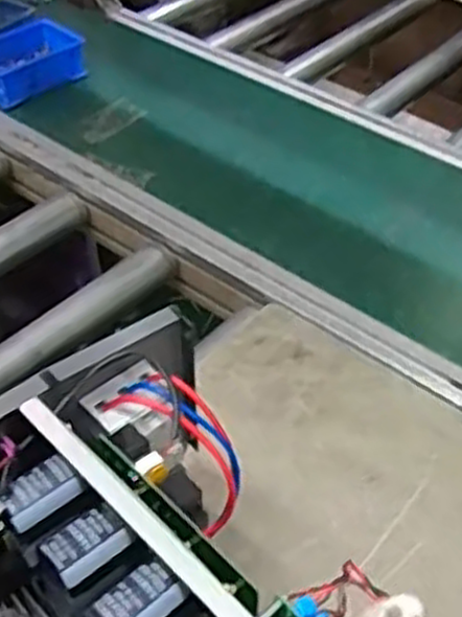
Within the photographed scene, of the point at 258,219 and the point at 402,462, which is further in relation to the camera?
the point at 258,219

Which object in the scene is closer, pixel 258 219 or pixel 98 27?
pixel 258 219

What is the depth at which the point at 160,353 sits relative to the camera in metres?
0.58

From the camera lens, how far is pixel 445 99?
1.66 meters

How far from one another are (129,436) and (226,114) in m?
0.67

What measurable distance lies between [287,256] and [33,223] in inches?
12.19

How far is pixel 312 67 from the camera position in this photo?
1288mm

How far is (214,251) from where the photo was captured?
90.2 cm

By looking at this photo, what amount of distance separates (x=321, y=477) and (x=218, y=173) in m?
0.45

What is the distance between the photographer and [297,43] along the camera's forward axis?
171.4cm

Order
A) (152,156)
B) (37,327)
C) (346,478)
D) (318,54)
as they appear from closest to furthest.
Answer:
(346,478), (37,327), (152,156), (318,54)

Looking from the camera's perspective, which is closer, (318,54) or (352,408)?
(352,408)

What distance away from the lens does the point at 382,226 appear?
3.048ft

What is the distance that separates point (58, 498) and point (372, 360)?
40.0 cm

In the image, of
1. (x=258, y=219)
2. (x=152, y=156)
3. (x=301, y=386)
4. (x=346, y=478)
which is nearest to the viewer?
(x=346, y=478)

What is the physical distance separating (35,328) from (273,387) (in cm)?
26.2

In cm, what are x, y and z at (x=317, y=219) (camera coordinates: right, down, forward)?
(10.0, -10.4, 92.0)

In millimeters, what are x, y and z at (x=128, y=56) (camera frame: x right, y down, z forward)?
(-158, -387, 1229)

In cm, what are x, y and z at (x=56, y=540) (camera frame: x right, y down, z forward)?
(-9.1, 12.1, 43.3)

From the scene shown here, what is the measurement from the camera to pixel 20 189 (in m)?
1.07

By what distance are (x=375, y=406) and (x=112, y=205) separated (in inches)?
16.14

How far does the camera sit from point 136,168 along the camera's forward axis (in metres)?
1.00

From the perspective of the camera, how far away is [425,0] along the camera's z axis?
1.42 metres
